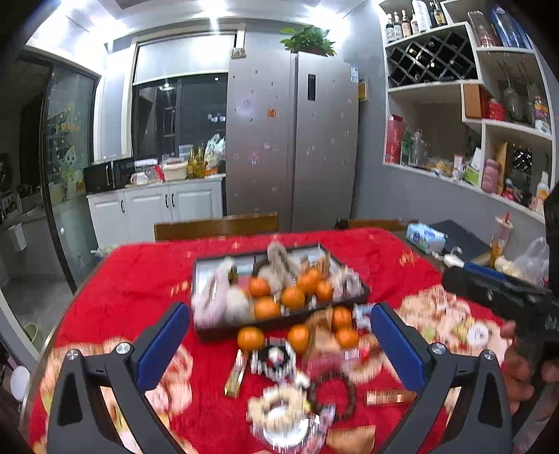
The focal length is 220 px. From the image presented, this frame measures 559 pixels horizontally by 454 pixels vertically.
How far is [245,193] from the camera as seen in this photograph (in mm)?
1329

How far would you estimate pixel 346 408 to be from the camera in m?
0.20

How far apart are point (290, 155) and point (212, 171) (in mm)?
775

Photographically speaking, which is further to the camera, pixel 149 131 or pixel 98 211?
pixel 149 131

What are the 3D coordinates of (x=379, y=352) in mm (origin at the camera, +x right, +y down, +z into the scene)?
(155, 175, 274)

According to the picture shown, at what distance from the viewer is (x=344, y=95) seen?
46.04 inches

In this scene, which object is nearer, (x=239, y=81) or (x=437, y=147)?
(x=437, y=147)

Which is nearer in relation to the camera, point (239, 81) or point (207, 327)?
point (207, 327)

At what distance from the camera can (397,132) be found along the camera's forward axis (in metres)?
1.04

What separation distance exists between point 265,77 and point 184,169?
3.251 ft

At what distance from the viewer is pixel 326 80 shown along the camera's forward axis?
1102 mm

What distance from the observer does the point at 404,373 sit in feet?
0.21

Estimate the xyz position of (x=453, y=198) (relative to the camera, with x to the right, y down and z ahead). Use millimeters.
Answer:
(802, -192, 733)

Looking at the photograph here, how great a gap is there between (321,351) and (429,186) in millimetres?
1026

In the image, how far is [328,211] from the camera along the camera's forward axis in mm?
1496

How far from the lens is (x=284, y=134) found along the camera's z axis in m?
1.22

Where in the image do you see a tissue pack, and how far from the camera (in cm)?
[425,238], 61.0 cm

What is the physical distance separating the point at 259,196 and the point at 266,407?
1259mm

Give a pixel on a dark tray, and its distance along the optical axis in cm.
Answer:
[210,332], 28.1 cm
